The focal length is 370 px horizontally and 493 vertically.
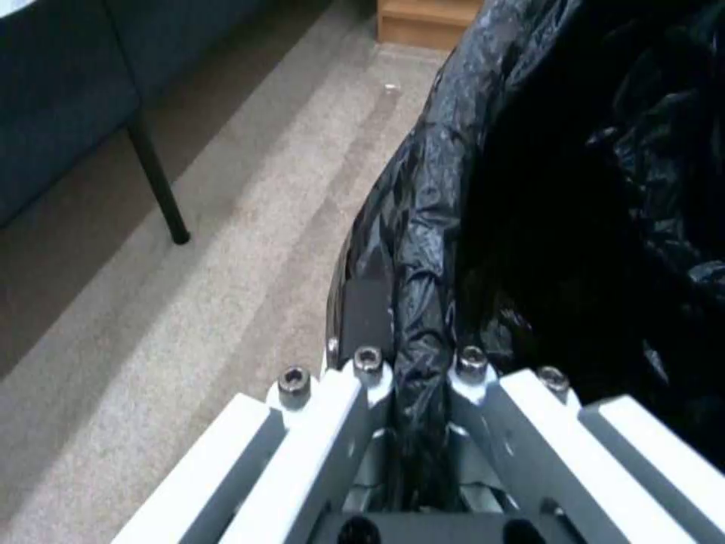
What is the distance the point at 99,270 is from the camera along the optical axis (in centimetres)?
59.6

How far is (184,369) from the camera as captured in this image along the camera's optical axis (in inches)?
19.34

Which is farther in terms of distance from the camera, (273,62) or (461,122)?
(273,62)

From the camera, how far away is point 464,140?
115 mm

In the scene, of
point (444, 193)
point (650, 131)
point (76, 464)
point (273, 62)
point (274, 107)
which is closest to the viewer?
point (444, 193)

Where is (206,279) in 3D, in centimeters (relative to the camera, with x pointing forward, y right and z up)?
(57.6, -24.3, -0.8)

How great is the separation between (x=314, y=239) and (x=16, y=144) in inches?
14.50

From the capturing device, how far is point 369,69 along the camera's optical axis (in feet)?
3.06

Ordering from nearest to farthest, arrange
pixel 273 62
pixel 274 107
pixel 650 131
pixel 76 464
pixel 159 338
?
1. pixel 650 131
2. pixel 76 464
3. pixel 159 338
4. pixel 274 107
5. pixel 273 62

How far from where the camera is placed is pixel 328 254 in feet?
1.95

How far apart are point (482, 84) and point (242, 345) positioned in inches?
17.85

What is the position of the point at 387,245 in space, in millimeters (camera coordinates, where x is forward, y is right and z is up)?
(123, 9, 7)

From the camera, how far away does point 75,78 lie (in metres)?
0.41

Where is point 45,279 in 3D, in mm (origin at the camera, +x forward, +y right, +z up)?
(587, -509, -9)

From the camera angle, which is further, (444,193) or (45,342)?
(45,342)

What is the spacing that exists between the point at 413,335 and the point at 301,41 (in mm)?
1083

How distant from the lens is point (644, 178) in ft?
0.61

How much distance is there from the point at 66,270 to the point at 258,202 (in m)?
0.32

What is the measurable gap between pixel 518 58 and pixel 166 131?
862 mm

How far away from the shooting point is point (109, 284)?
0.58 metres

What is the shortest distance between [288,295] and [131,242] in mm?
301

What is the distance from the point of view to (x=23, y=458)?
43.5 centimetres
